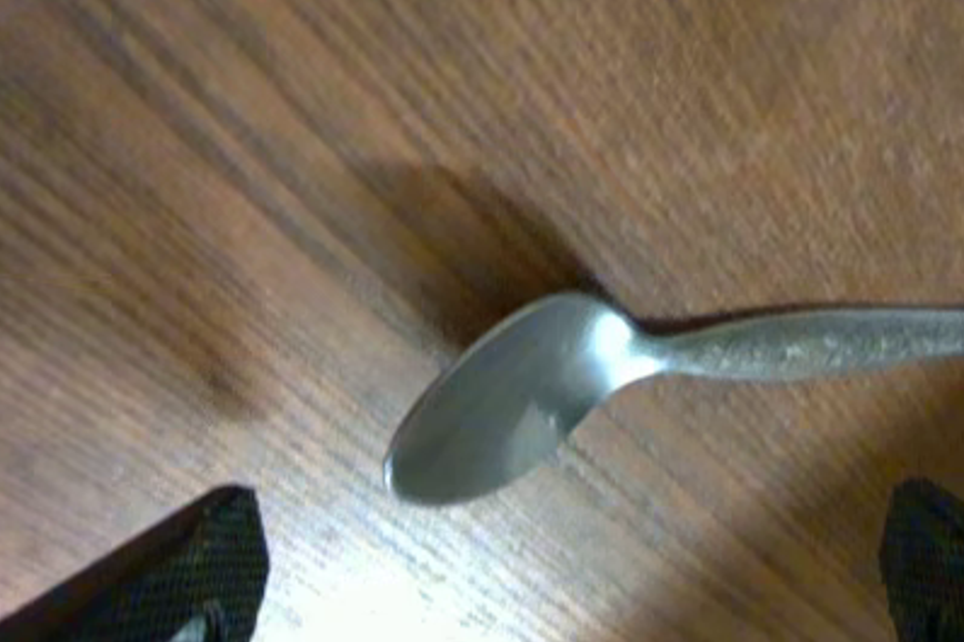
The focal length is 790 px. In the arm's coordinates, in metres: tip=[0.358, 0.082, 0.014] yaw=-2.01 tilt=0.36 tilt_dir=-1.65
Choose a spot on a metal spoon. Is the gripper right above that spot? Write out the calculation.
Metal spoon: at (541, 369)
Going straight down, the gripper lands at: (526, 439)
Error right in the picture ~ 0.002 m
Error up in the picture ~ 0.011 m
Picture right, in the arm's axes = (cos(yaw), sin(yaw)) = (cos(-2.01), sin(-2.01)) = (-0.425, -0.905)
Picture up, in the arm's axes = (-sin(yaw), cos(yaw)) = (0.905, -0.425)
Move = error right * picture right + error up * picture up = 0.002 * (-0.425, -0.905) + 0.011 * (0.905, -0.425) = (0.009, -0.006) m
Goal = tip + move = (0.358, 0.082) + (0.009, -0.006) = (0.367, 0.076) m
Length of the move = sqrt(0.009**2 + (-0.006)**2) = 0.011 m
Lined up (within 0.02 m)? 0.011 < 0.02, so yes
